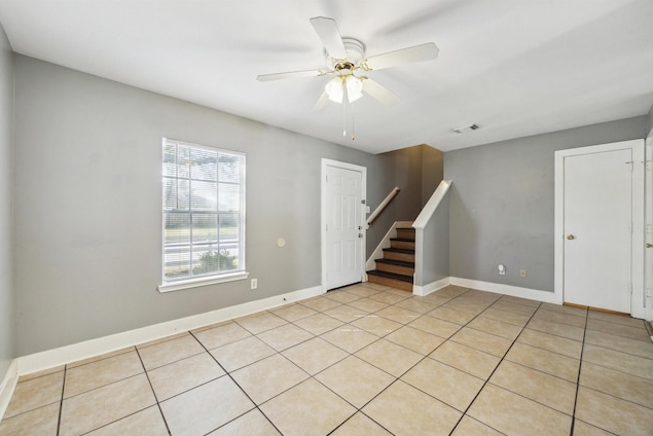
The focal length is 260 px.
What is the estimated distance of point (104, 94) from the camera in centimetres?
233

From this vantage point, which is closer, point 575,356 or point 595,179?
point 575,356

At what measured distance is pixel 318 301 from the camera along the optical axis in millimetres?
3733

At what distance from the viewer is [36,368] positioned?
203 centimetres

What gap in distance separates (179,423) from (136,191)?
1973 mm

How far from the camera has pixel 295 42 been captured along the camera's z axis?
6.09 feet

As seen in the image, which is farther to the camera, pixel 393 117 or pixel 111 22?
pixel 393 117

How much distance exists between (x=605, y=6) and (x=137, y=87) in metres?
3.57

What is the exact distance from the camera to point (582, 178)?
138 inches

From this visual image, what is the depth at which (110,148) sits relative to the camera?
2.35 metres

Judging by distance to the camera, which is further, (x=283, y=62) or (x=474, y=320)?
(x=474, y=320)

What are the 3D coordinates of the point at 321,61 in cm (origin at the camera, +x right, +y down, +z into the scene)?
(-4, -125, 209)

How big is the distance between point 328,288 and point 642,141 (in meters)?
4.38

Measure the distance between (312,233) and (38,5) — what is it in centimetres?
321

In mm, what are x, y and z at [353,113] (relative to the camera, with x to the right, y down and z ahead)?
(316, -1232, 3091)

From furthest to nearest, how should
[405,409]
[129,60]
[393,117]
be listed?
[393,117], [129,60], [405,409]

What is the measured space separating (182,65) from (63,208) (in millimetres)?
1529

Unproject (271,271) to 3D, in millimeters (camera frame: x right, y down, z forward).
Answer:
(-728, 723, 3489)

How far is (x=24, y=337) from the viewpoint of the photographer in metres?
2.00

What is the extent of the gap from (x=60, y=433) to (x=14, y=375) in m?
0.90

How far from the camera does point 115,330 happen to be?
2.36m

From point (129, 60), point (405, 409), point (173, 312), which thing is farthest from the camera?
point (173, 312)

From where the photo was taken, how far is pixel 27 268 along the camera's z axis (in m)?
2.00
